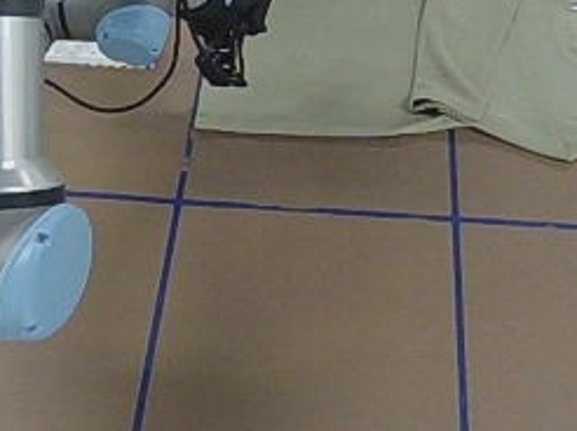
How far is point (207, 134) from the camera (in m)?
1.321
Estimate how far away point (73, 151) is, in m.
1.308
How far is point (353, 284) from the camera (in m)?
1.172
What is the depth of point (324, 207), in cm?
124.7
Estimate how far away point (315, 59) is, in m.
1.416
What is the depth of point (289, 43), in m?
1.438
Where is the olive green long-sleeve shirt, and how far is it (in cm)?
(512, 33), 145.3 cm
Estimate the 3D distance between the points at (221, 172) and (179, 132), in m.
0.105
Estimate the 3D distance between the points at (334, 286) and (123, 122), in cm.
43.5
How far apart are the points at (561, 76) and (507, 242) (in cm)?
35.0
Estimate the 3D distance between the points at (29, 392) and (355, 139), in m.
0.592
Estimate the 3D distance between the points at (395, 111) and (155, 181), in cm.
38.6
